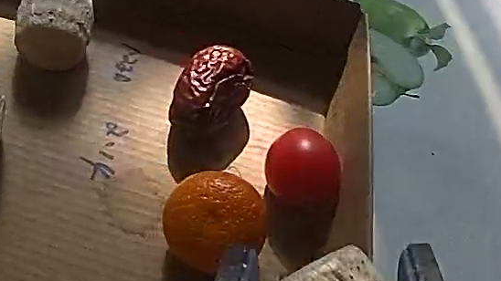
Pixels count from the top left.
(1) Horizontally speaking, is the small orange at pixel (211, 213) between the red tomato at pixel (303, 167) and the right edge of the image?
a) no
b) yes
Solution: a) no
(2) Which direction, left or right as seen in the image, should the red tomato at pixel (303, 167) be nudged to get it farther from the red date at pixel (217, 80)?
a) left
b) right
Solution: b) right
